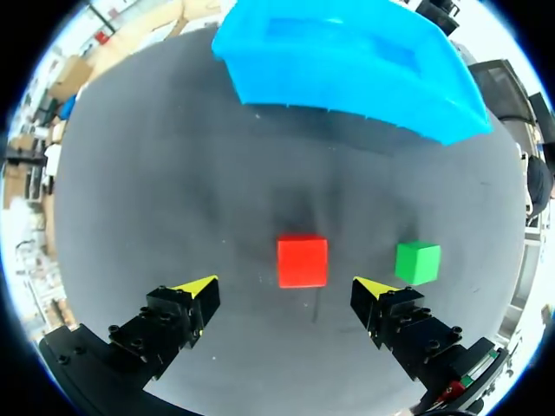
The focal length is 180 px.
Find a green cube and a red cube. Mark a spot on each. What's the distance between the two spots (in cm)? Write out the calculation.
Green cube: at (419, 259), depth ≈ 10.8 cm
Red cube: at (301, 253), depth ≈ 10.5 cm
Offset across the image ≈ 9.3 cm
Depth offset = 10.8 - 10.5 = 0.3 cm
Straight-line distance = sqrt(offset across the image^2 + depth offset^2) = sqrt(9.3^2 + 0.3^2) = 9.3 cm
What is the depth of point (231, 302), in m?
0.132
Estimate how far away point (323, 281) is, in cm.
10.5
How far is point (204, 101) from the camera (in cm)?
13.0
